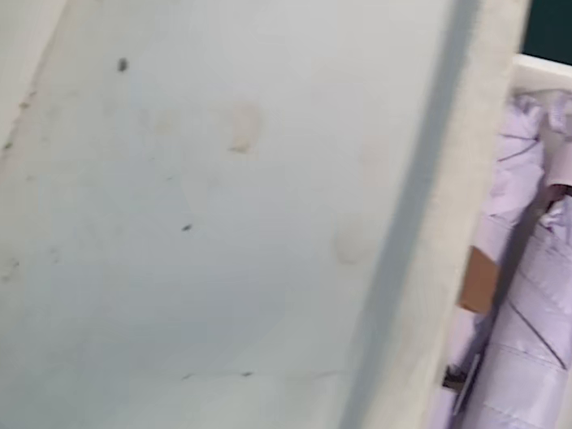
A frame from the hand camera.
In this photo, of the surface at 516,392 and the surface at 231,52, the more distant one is the surface at 516,392.
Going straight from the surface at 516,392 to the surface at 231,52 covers 0.19 m.
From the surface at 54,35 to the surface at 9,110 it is 0.03 m.
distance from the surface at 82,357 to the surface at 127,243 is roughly 0.04 m
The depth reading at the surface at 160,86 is 0.22 m.
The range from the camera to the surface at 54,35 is 0.24 m.
